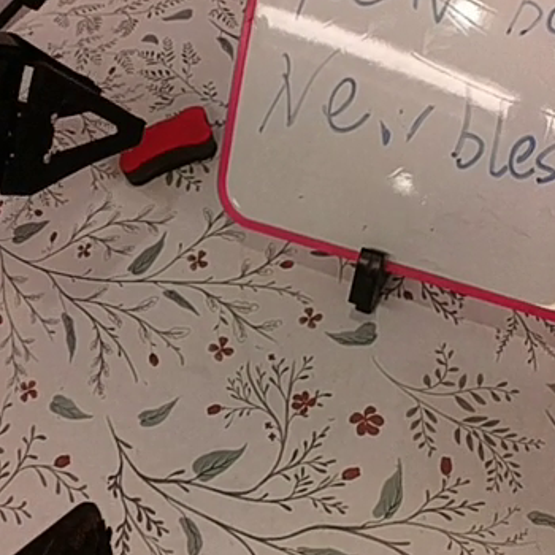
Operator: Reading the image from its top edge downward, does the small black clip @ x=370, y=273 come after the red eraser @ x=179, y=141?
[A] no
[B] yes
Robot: B
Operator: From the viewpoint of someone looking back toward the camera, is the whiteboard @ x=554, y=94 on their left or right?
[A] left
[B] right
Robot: A
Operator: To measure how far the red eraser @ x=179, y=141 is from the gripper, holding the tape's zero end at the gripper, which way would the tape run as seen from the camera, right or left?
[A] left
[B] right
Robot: A
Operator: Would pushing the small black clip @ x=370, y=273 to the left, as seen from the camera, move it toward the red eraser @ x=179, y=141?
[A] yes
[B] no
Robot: A
